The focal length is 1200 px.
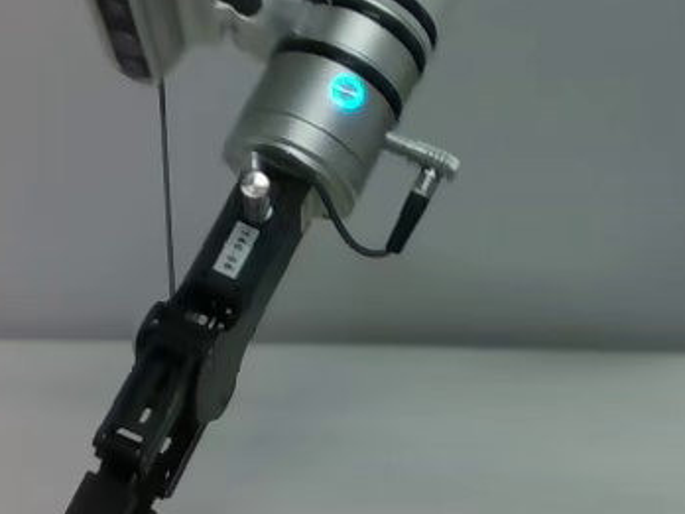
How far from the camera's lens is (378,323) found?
2.535 ft

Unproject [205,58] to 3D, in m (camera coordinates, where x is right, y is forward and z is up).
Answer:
(-0.082, 0.722, 0.119)

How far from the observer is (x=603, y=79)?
2.342ft

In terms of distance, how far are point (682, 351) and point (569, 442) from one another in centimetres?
16.9

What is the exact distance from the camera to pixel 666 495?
0.568 m

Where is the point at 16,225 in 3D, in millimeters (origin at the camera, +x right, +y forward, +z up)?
(-208, 767, 20)

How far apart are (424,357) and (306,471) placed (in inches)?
6.90

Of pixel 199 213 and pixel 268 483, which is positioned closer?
pixel 268 483

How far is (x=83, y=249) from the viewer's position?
0.767 metres

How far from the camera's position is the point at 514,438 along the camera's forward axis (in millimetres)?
631

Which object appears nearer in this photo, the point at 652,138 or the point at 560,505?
the point at 560,505

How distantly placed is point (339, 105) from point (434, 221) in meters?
0.324

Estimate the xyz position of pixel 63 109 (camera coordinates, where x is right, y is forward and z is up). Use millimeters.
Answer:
(-171, 742, 91)

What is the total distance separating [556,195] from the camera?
737mm

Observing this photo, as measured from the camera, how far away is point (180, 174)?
0.747 m

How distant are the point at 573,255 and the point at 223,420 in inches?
9.71

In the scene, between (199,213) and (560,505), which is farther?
(199,213)

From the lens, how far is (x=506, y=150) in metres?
0.731

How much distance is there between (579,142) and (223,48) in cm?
22.1

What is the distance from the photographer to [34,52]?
0.733 m

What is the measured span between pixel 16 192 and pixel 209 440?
0.233 metres
